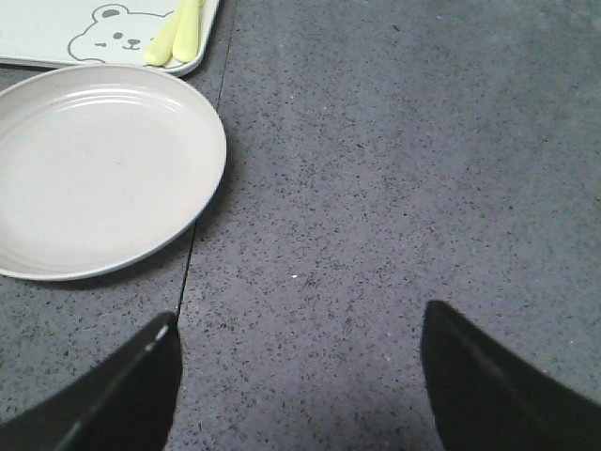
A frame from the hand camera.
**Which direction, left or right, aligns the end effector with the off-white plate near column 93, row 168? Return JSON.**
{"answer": "left"}

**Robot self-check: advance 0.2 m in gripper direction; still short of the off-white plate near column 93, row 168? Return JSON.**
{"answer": true}

